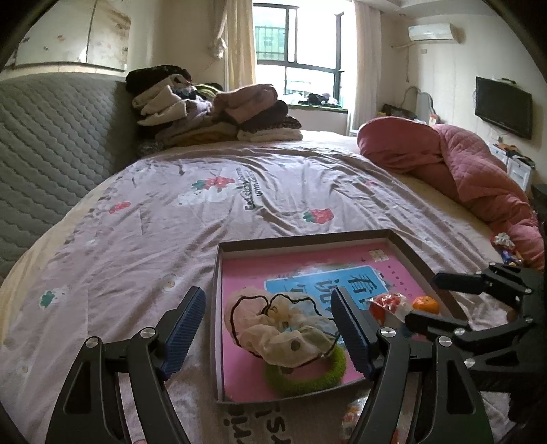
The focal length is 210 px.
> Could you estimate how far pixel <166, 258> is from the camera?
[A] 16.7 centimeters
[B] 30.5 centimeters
B
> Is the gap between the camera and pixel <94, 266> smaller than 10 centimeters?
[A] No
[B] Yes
A
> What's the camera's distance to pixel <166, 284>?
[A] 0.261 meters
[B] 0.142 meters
A
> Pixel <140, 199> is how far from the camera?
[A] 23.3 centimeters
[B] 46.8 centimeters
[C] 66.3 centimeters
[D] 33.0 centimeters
B
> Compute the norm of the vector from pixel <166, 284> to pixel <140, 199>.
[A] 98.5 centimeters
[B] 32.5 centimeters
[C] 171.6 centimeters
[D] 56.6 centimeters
B
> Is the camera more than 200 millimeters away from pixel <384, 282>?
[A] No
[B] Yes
B
